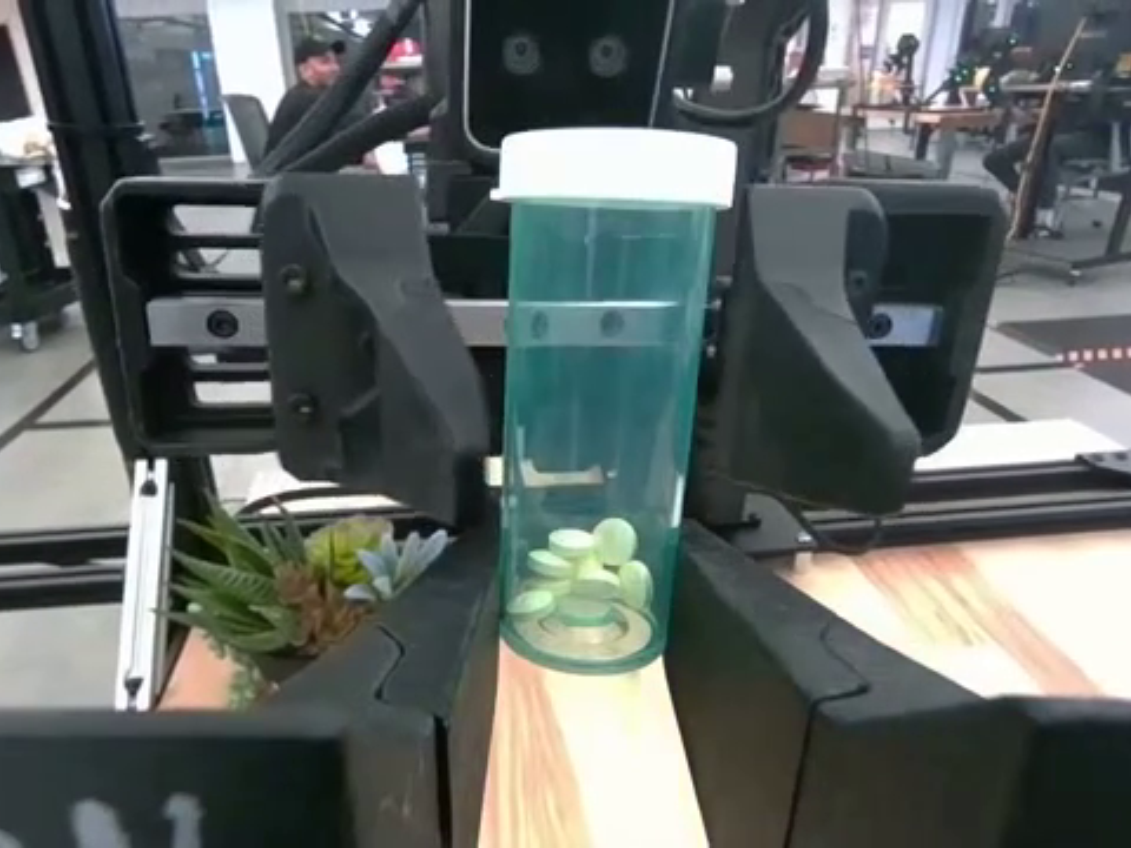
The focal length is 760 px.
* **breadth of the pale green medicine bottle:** 2.2 centimeters.
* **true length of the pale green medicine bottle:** 6.4 centimeters.
